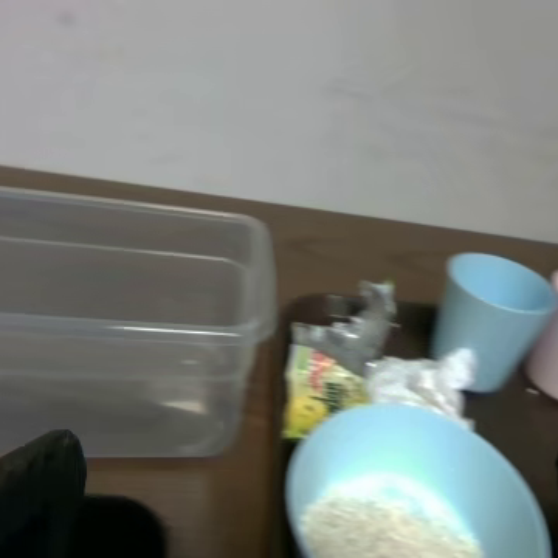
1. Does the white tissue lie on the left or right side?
Right
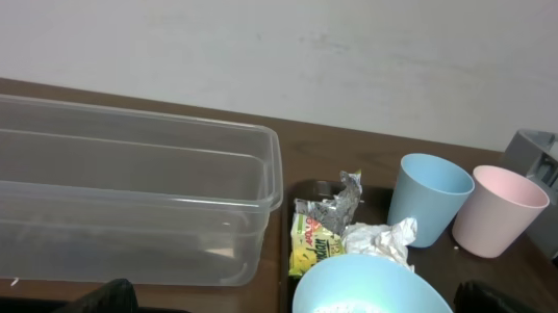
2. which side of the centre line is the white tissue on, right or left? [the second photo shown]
Right
